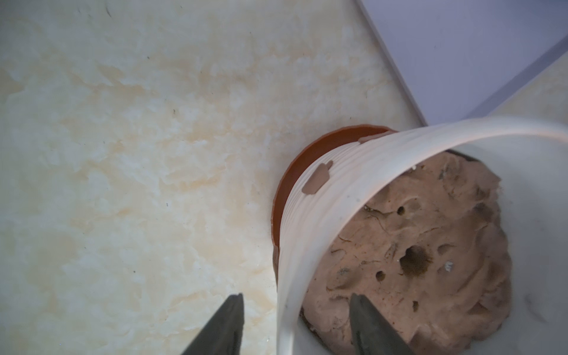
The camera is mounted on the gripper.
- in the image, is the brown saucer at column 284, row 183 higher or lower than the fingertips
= higher
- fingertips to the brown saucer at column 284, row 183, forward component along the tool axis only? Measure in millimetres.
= 138
